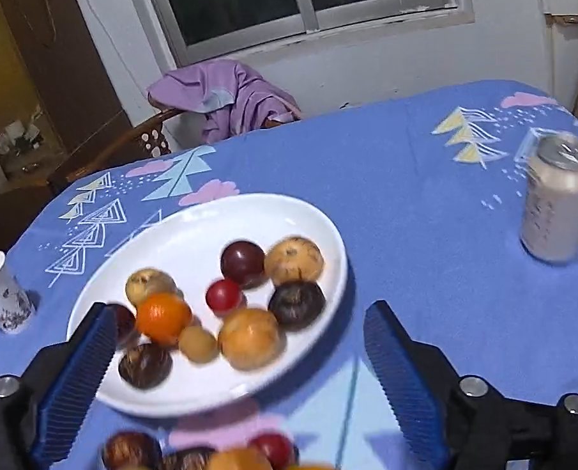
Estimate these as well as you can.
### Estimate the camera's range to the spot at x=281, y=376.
272 millimetres

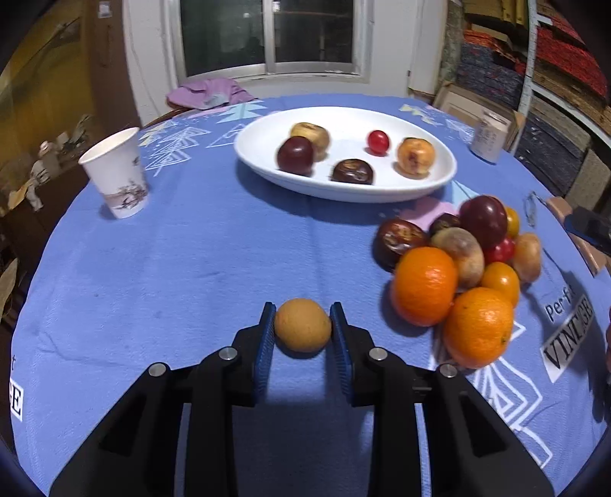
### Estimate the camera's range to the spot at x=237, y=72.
1055 millimetres

